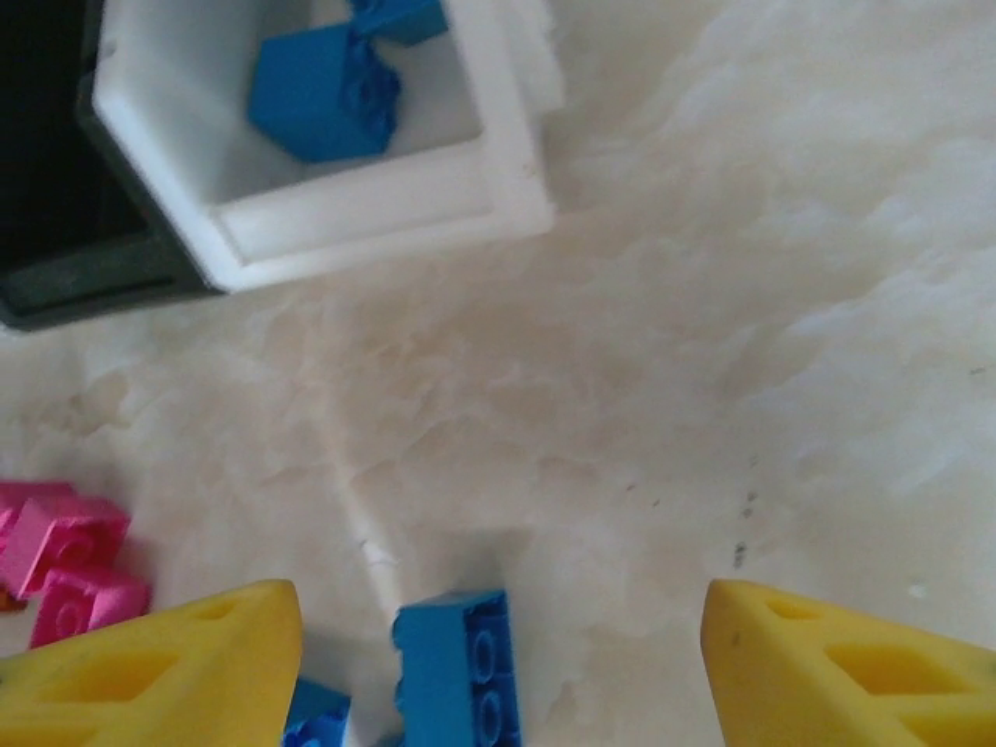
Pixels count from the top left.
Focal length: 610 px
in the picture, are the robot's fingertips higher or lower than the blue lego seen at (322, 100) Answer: lower
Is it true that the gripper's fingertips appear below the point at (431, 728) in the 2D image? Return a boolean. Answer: false
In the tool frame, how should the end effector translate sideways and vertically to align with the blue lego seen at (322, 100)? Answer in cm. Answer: left: 5.8 cm, up: 6.8 cm
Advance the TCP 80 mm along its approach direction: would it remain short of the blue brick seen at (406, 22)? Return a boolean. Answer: true
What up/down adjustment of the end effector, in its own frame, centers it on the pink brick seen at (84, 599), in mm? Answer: down: 97 mm
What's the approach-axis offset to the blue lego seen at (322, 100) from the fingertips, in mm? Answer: 152 mm
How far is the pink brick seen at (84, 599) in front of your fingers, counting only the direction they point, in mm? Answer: 97 mm
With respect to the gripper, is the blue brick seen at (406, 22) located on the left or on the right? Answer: left
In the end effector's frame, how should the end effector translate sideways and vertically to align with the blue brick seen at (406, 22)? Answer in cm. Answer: left: 3.3 cm, up: 9.3 cm
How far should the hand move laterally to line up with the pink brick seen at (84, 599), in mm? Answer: left: 152 mm
